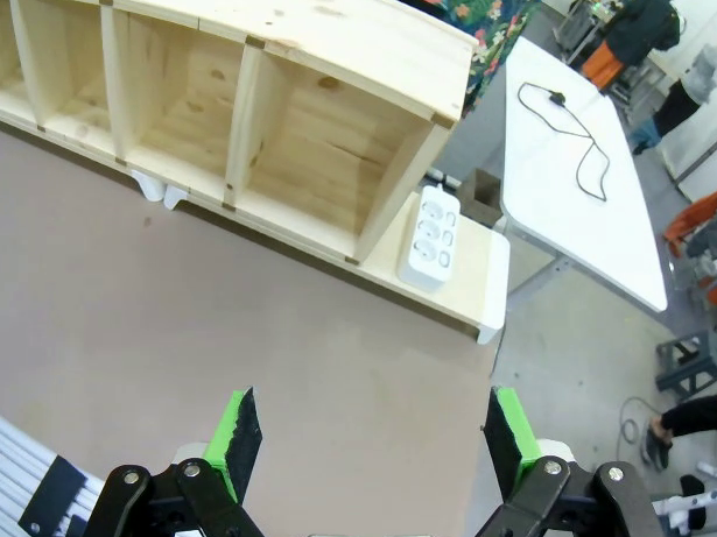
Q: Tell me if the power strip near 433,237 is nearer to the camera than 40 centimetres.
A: No
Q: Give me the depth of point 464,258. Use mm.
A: That's 684 millimetres.
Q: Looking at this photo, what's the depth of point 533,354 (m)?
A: It's 1.881 metres away.
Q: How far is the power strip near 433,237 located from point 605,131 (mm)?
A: Approximately 1236 millimetres.
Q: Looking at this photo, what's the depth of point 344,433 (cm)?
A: Looks like 53.1 centimetres.
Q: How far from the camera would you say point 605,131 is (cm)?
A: 138.2 centimetres or so.
